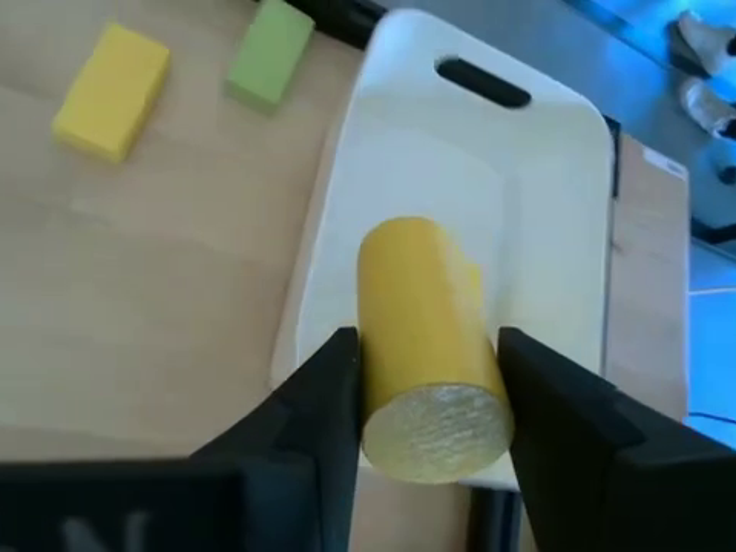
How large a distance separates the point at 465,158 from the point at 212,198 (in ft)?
0.532

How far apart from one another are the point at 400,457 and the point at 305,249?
0.624 feet

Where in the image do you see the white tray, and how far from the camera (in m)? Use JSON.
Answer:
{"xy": [554, 170], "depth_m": 0.293}

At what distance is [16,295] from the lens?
221 mm

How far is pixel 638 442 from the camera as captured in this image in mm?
60

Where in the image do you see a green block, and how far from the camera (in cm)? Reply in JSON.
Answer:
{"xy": [270, 51], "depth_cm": 27.7}

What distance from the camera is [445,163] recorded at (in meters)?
0.319

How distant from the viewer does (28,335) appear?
21.9 centimetres

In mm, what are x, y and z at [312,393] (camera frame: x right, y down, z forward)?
(-8, 17, 74)

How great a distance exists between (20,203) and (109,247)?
41mm

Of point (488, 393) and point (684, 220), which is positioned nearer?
point (488, 393)

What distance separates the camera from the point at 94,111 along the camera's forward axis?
23.3 centimetres

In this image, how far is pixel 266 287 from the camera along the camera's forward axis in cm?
26.5

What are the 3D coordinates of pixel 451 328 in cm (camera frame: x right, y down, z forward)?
(1.6, 1.0, 9.7)

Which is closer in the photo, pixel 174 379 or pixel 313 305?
pixel 174 379

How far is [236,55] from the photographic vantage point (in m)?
0.270

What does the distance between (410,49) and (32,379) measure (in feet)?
0.795

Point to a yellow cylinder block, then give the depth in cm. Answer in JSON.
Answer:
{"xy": [423, 353], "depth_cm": 9.1}

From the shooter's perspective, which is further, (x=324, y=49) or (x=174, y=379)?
(x=324, y=49)

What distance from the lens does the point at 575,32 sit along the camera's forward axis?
1531 mm
